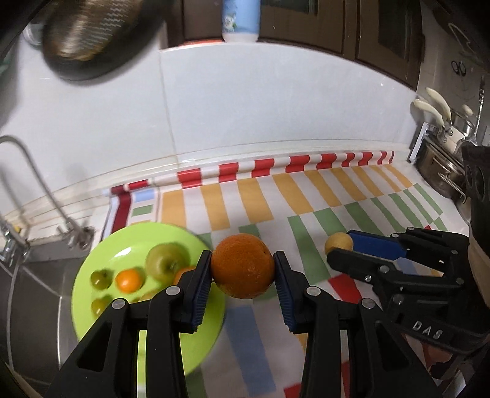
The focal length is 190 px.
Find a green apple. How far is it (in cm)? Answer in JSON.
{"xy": [165, 260], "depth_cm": 18.7}
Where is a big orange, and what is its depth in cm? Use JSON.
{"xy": [243, 265], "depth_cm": 9.6}
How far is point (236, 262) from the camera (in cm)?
9.6
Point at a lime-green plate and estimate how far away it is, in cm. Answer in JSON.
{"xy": [89, 266], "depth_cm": 19.9}
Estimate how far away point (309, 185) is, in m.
0.347
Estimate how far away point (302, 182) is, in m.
0.355
